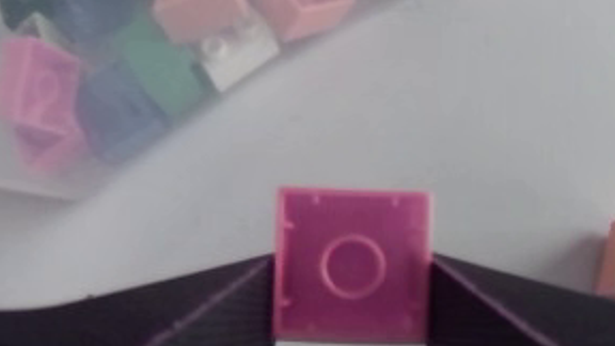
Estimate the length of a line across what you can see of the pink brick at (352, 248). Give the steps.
Actual size ≈ 3.1 cm
Edge pixels: (349, 343), (354, 191)
Size in pixels = √((354 - 349)² + (343 - 191)²) = 152 px
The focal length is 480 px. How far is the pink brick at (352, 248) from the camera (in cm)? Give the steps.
Depth = focal length · actual size / size in pixels = 480 · 3.1 / 152 = 9.8 cm
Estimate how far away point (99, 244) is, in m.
0.183
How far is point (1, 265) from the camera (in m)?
0.178
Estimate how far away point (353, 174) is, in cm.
19.2
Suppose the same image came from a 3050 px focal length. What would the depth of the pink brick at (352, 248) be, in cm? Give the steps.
Depth = focal length · actual size / size in pixels = 3050 · 3.1 / 152 = 62.2 cm
